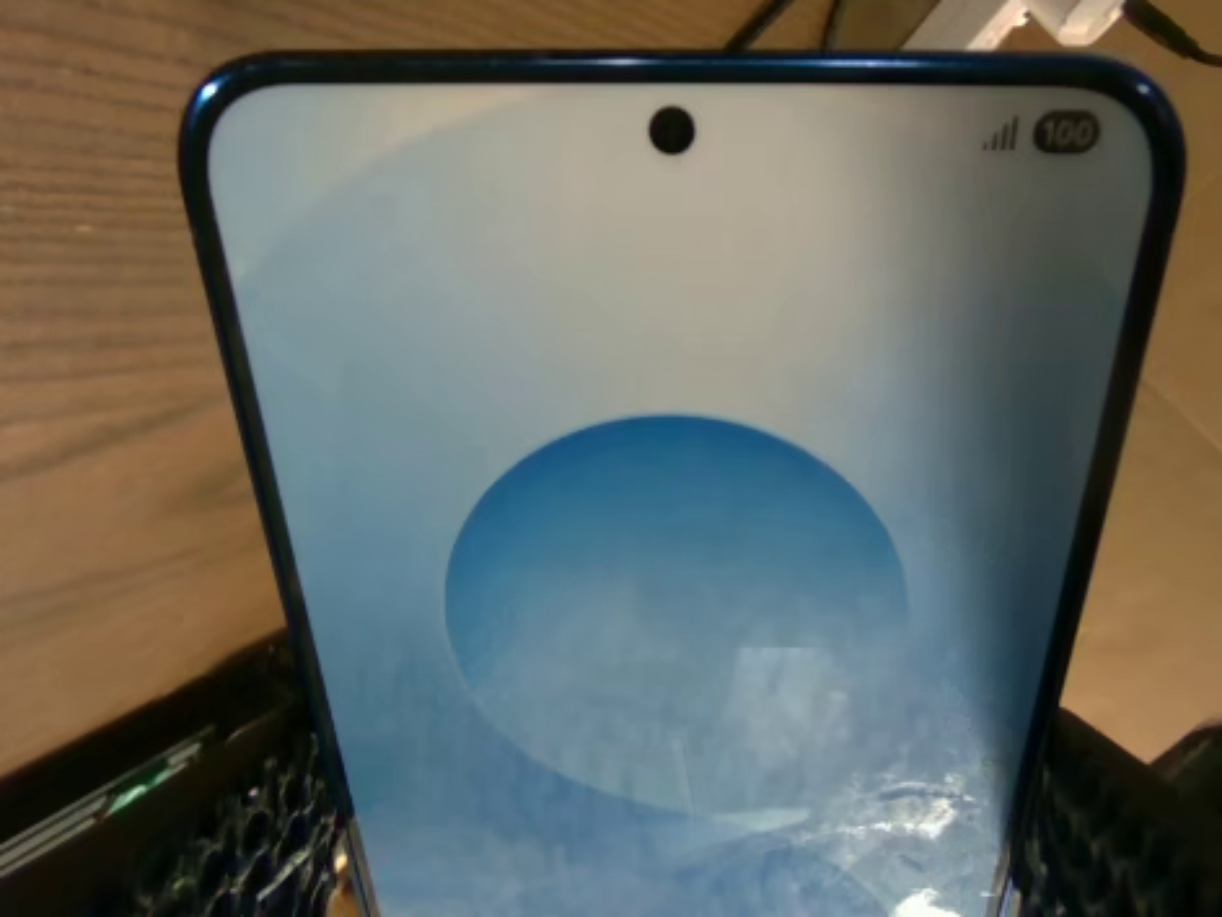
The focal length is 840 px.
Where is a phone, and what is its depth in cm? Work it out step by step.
Position in the image: (684, 319)
Edge pixels: (255, 484), (1109, 484)
Size in the image = 1109 - 255 = 854 px
Real size ≈ 7.4 cm
Distance = focal length × real size / size in the image = 840 × 7.4 / 854 = 7.3 cm
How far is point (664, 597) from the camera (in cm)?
7.7
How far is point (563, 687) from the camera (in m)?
0.08
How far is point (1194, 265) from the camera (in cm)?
74.8
